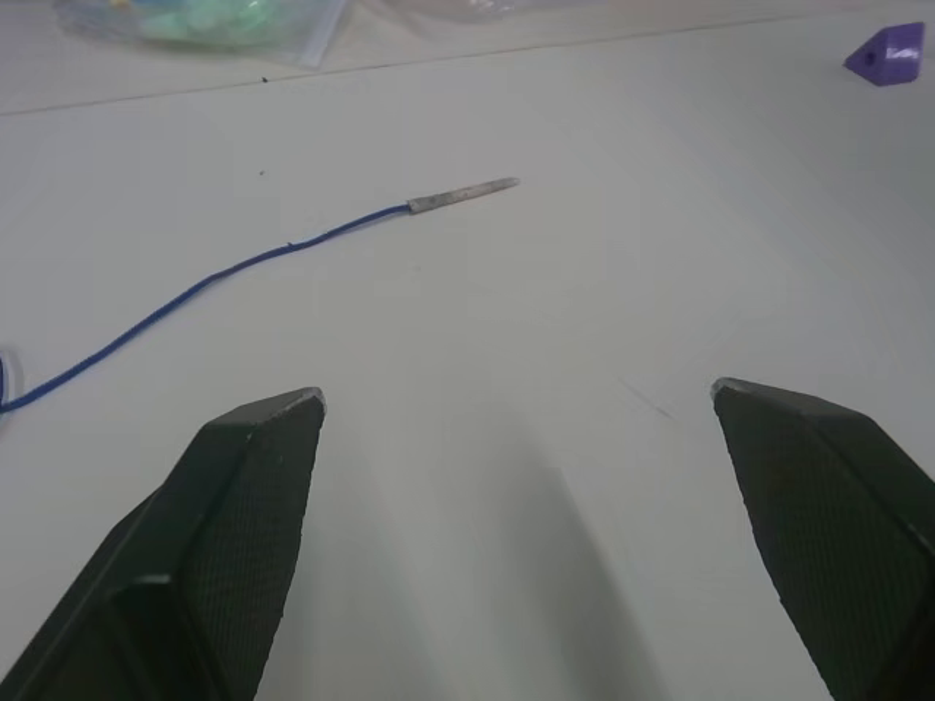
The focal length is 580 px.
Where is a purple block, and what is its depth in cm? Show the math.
Pixel: (887, 57)
Edge pixels: (882, 29), (888, 84)
Size in the image = √((888 − 882)² + (84 − 29)²) = 55 px
True size ≈ 3.2 cm
Distance = focal length × true size / size in the image = 580 × 3.2 / 55 = 33.7 cm
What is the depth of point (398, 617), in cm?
14.0
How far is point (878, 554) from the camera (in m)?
0.061
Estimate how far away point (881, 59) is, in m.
0.343
